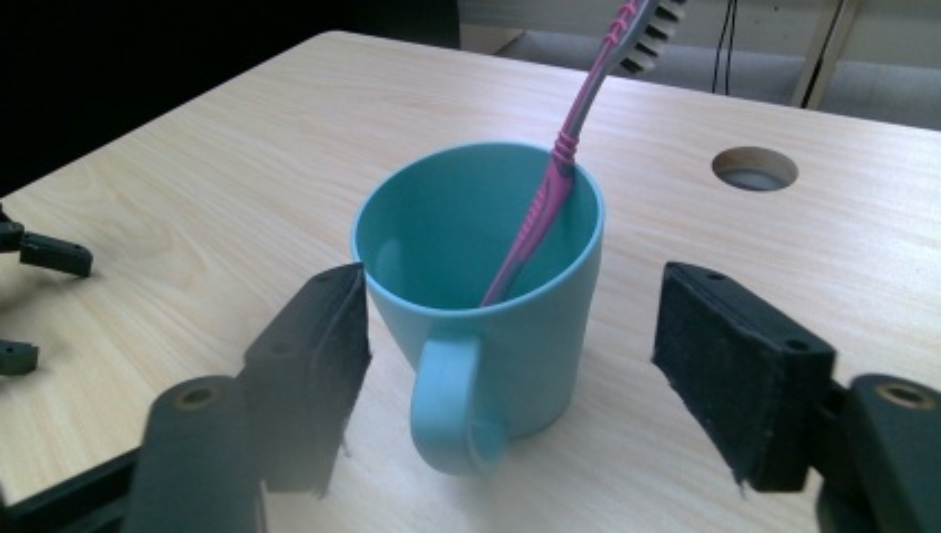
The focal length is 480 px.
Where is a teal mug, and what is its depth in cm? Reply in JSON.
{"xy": [491, 354], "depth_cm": 14.8}
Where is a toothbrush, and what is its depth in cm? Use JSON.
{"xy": [642, 27], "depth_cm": 14.6}
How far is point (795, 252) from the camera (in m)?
0.258
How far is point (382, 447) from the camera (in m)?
0.219
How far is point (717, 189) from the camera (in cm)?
30.1
